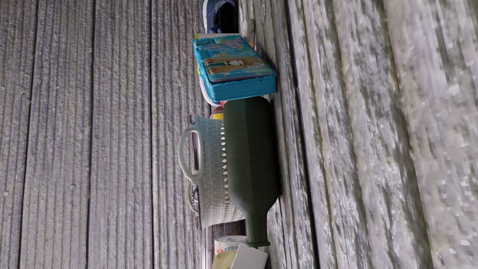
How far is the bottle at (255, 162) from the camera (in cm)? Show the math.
Endpoints: (247, 98), (258, 247)
Real size ~ 21.1 cm
Size in the image = sqrt((258 - 247)**2 + (247 - 98)**2) = 149 px
Focal length ~ 340 px
Distance from the camera = focal length * real size / size in the image = 340 * 21.1 / 149 = 48.1 cm
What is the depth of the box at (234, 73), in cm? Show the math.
Endpoints: (204, 84), (275, 72)
Real size ~ 11.4 cm
Size in the image = sqrt((275 - 204)**2 + (84 - 72)**2) = 72 px
Distance from the camera = focal length * real size / size in the image = 340 * 11.4 / 72 = 53.8 cm
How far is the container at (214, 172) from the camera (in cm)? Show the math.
Endpoints: (195, 114), (219, 223)
Real size ~ 20.9 cm
Size in the image = sqrt((219 - 195)**2 + (223 - 114)**2) = 112 px
Distance from the camera = focal length * real size / size in the image = 340 * 20.9 / 112 = 63.4 cm
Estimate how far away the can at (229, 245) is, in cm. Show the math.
Endpoints: (214, 247), (247, 237)
Real size ~ 8.2 cm
Size in the image = sqrt((247 - 214)**2 + (247 - 237)**2) = 34 px
Distance from the camera = focal length * real size / size in the image = 340 * 8.2 / 34 = 82.0 cm
